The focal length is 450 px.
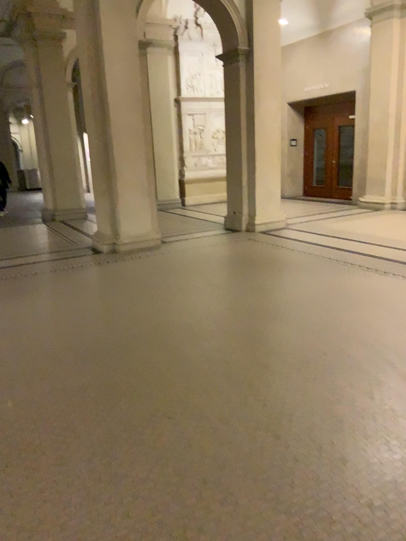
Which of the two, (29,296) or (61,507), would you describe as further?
(29,296)

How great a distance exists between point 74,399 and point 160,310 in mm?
1580

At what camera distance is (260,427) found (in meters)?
2.44

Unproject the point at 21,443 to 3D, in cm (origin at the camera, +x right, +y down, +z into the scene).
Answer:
(-96, 96, 240)

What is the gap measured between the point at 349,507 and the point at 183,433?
0.90 meters

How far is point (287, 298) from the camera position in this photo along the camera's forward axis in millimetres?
4496

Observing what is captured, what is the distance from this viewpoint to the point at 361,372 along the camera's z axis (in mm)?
2971

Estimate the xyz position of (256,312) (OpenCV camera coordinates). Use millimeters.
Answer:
(495, 444, 4141)

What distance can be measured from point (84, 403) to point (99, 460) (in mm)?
570

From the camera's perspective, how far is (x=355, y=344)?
11.1ft

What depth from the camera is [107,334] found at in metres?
3.78

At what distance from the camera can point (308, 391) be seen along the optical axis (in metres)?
2.77

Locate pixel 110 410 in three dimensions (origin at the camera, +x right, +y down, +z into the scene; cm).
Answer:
(-55, 86, 266)

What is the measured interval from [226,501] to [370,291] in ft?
10.4

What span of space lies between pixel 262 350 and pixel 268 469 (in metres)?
1.28

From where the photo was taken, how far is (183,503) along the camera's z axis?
1.94 m

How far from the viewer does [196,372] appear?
3.06 metres

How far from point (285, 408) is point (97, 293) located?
2810 mm

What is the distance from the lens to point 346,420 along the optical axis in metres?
2.46
